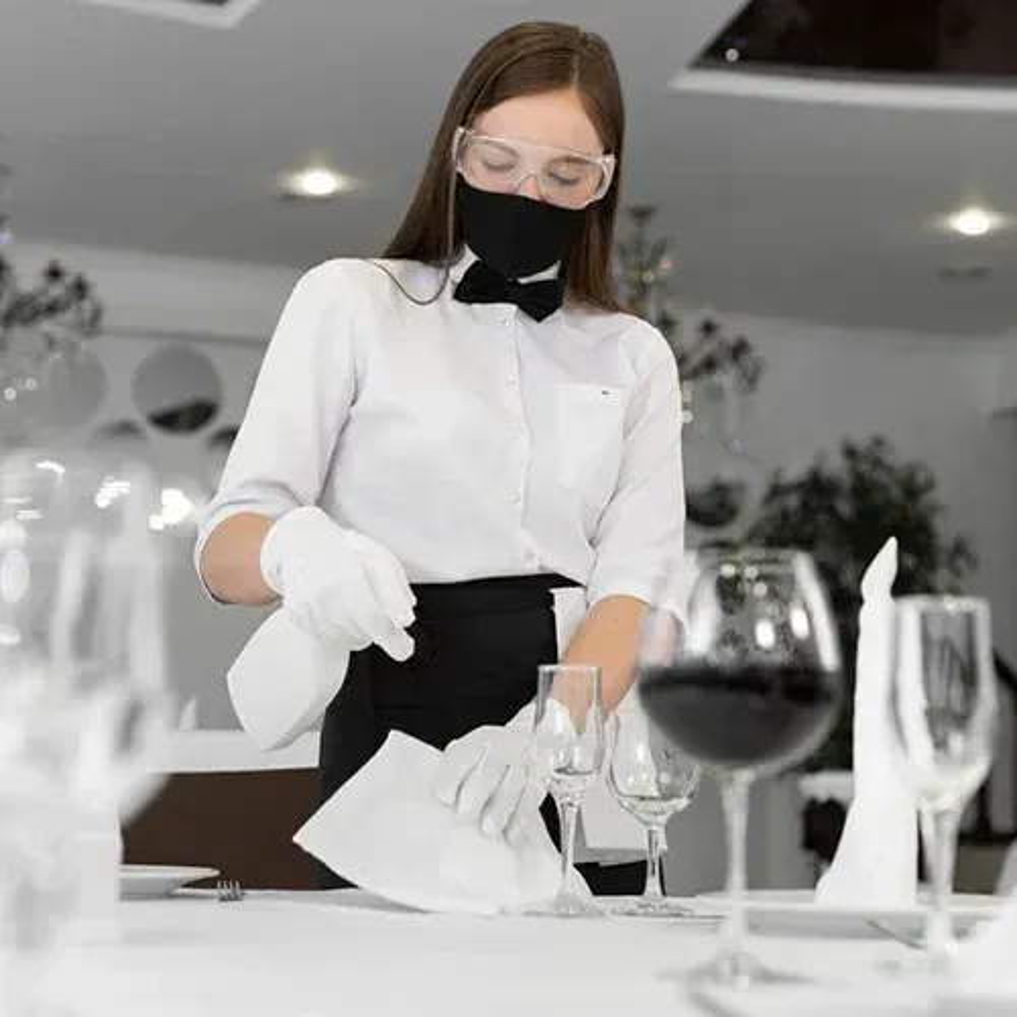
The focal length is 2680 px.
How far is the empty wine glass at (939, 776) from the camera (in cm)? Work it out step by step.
Opposite edges: (943, 595), (943, 959)
True size ≈ 21.8 cm
Apparent size = 959 - 595 = 364 px
Distance = focal length × true size / apparent size = 2680 × 21.8 / 364 = 160.5 cm
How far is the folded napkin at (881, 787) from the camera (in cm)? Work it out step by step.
Opposite edges: (888, 538), (871, 908)
True size ≈ 26.8 cm
Apparent size = √((888 - 871)² + (908 - 538)²) = 370 px
Distance = focal length × true size / apparent size = 2680 × 26.8 / 370 = 194.1 cm
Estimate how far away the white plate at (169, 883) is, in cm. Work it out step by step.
Opposite edges: (119, 875), (219, 875)
True size ≈ 7.7 cm
Apparent size = 219 - 119 = 100 px
Distance = focal length × true size / apparent size = 2680 × 7.7 / 100 = 206.4 cm
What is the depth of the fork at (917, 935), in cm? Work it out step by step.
Opposite edges: (867, 923), (968, 933)
True size ≈ 6.9 cm
Apparent size = √((968 - 867)² + (933 - 923)²) = 101 px
Distance = focal length × true size / apparent size = 2680 × 6.9 / 101 = 183.1 cm
